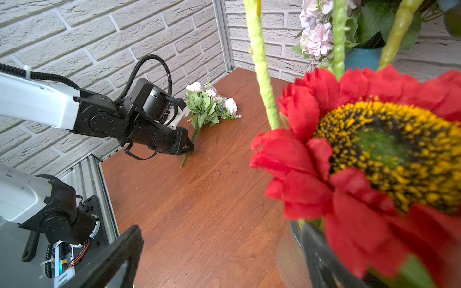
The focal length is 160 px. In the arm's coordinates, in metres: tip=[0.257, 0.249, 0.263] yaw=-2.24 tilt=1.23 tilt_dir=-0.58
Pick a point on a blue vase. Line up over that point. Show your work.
Blue vase: pixel (362, 58)
Spot straight below the gripper: (256, 278)
Gap right in the picture ~ 0.226 m
Gap up in the picture ~ 0.240 m
Picture right, in the arm's axes = (cos(yaw), sin(yaw)) = (cos(-2.24), sin(-2.24)) = (-0.620, -0.784)
Picture up, in the arm's axes = (-sin(yaw), cos(yaw)) = (0.784, -0.620)
Move = gap right * picture right + gap up * picture up = 0.226 * (-0.620, -0.784) + 0.240 * (0.784, -0.620) = (0.048, -0.326) m
Target = tip + move = (0.257, 0.249) + (0.048, -0.326) = (0.305, -0.077) m
Distance to move = sqrt(0.048**2 + (-0.326)**2) = 0.330 m
Lined up already (within 0.02 m)? 0.330 >= 0.02, so no
